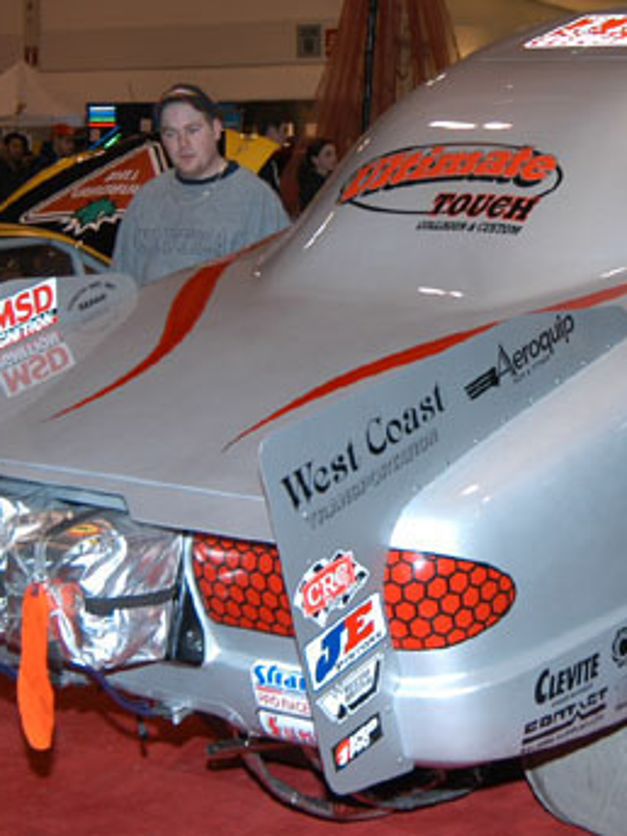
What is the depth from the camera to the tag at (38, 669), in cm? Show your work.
Opposite edges: (33, 585), (40, 754)
Real size across the view: about 31.0 cm
Apparent size = sqrt((40 - 33)^2 + (754 - 585)^2) = 169 px
Focal length: about 1920 px
Distance = focal length * real size / apparent size = 1920 * 31.0 / 169 = 352.2 cm
